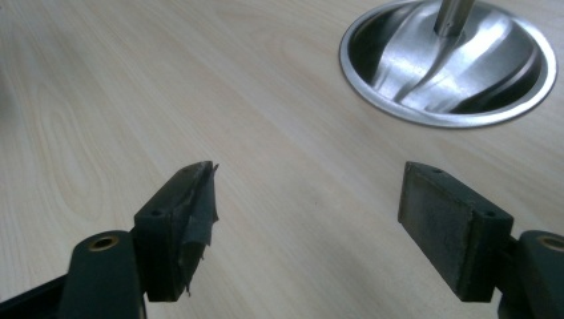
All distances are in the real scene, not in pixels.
- Let me check the distance from pixel x=459, y=162 to pixel x=367, y=189.
- 5.6 centimetres
- Which is the more distant of pixel x=459, y=162 and pixel x=200, y=72?
- pixel x=200, y=72
- Tell me the distance between the camera and pixel x=367, y=189.
- 16.8 centimetres
- What's the distance from my viewpoint to pixel x=347, y=221?
- 16.0 centimetres
- How much distance separates the camera from pixel x=19, y=152?
- 22.4 centimetres
- Which has more distance from the camera: pixel x=217, y=31 or pixel x=269, y=223?
- pixel x=217, y=31
- I want to know how far pixel x=19, y=152 is from pixel x=217, y=31.
- 19.0 centimetres
